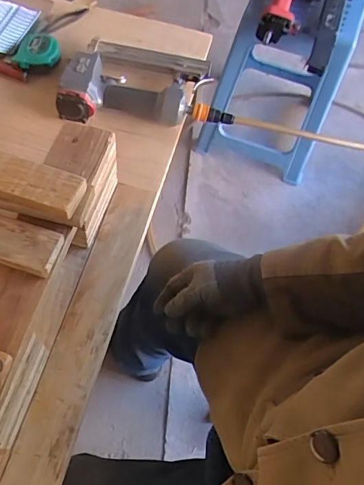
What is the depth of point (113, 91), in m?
0.65
